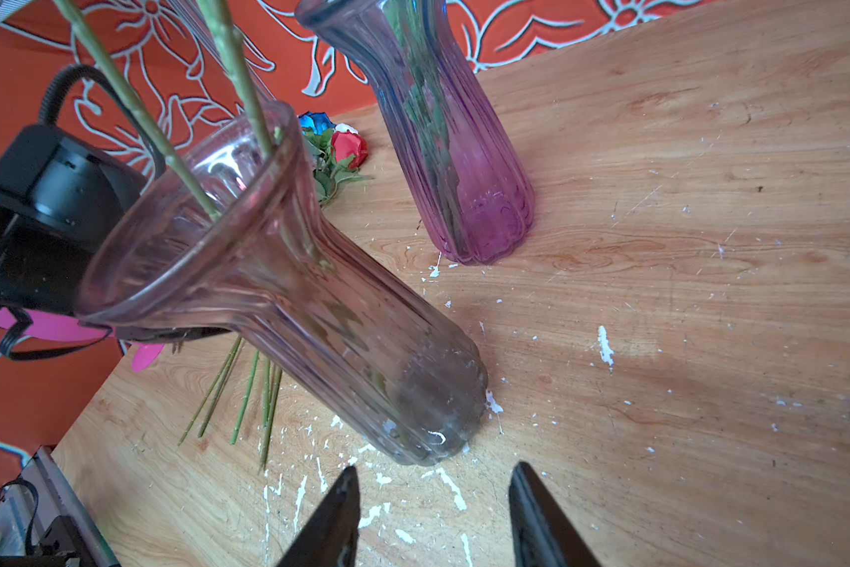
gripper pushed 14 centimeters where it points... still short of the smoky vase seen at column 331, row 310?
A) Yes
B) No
B) No
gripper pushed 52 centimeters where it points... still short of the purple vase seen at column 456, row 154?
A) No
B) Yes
A) No
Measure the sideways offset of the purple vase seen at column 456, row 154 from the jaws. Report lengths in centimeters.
right by 1.2 centimeters
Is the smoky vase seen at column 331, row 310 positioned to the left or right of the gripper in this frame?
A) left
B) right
A) left
